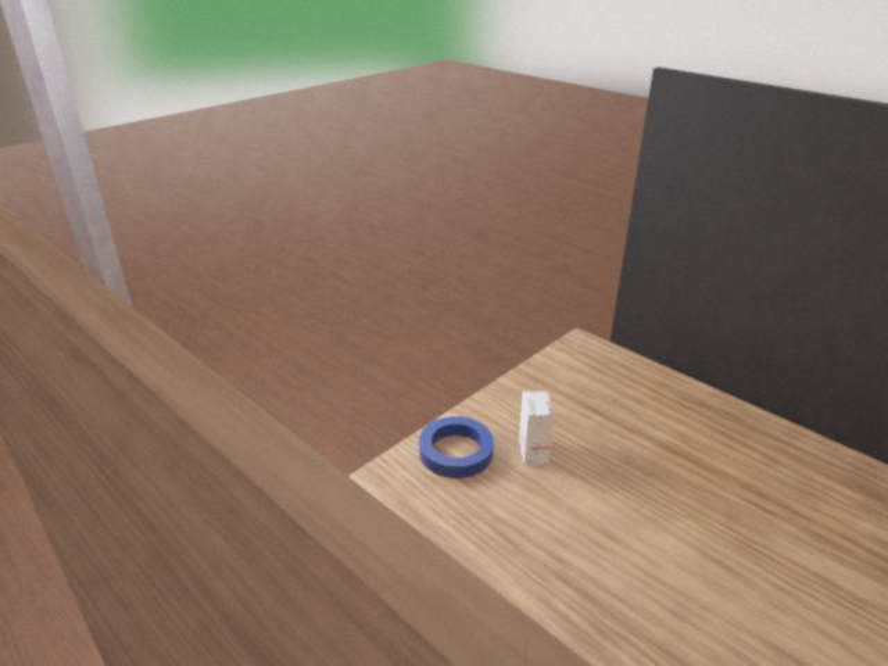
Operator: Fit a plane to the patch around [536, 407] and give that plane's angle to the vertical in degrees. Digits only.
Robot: 89
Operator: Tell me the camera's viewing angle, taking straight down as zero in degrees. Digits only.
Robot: 58
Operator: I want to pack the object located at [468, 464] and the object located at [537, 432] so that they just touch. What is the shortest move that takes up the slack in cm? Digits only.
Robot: 4.2
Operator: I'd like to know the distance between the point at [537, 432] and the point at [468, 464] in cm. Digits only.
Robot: 11.0
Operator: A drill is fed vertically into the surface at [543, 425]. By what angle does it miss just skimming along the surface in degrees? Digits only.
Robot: 0
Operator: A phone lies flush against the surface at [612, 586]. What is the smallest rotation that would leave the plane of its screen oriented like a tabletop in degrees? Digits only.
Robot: 0
